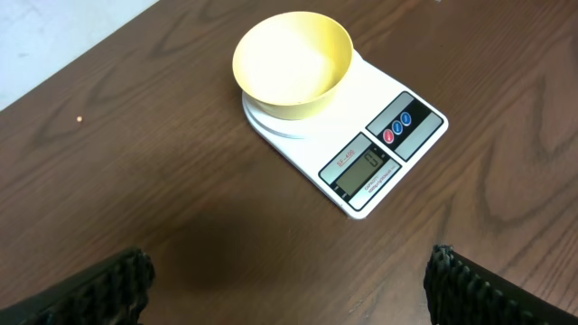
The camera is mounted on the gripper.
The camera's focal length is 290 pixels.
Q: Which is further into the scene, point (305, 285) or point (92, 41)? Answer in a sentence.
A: Given point (305, 285) and point (92, 41), the farther one from the lens is point (92, 41).
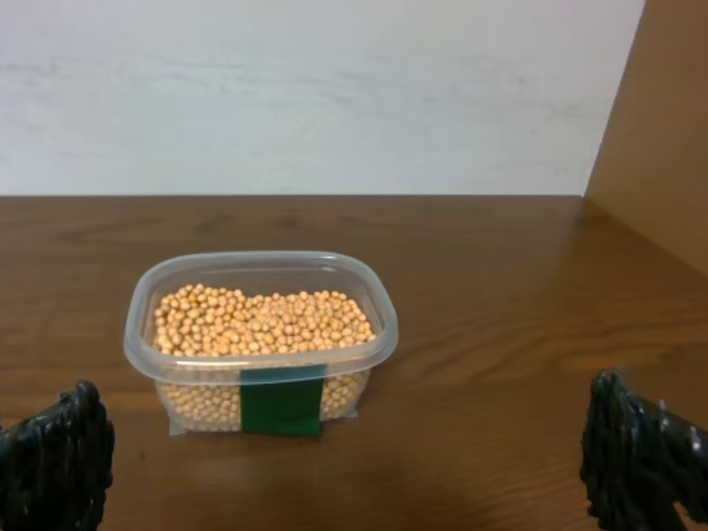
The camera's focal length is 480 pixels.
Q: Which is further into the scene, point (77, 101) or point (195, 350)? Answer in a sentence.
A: Given point (77, 101) and point (195, 350), the farther one from the lens is point (77, 101).
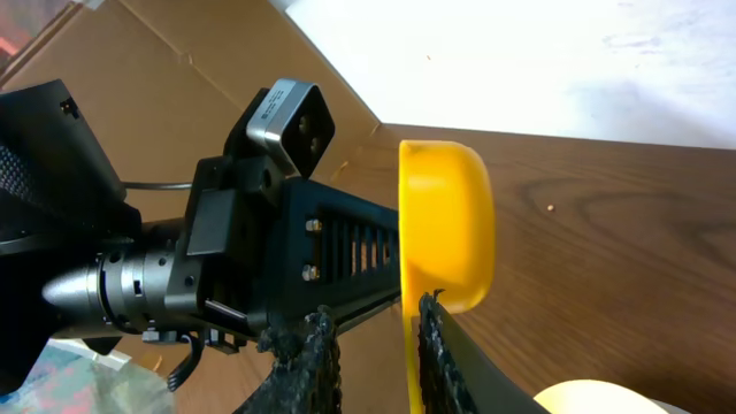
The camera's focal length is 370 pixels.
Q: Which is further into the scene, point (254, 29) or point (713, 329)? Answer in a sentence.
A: Given point (254, 29) and point (713, 329), the farther one from the lens is point (254, 29).
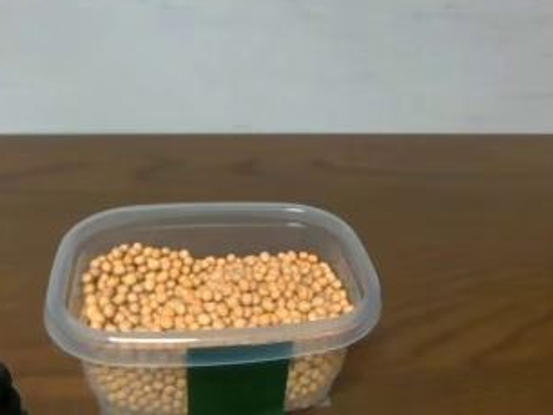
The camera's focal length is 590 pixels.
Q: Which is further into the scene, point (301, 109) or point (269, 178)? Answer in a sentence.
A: Given point (301, 109) and point (269, 178), the farther one from the lens is point (301, 109).
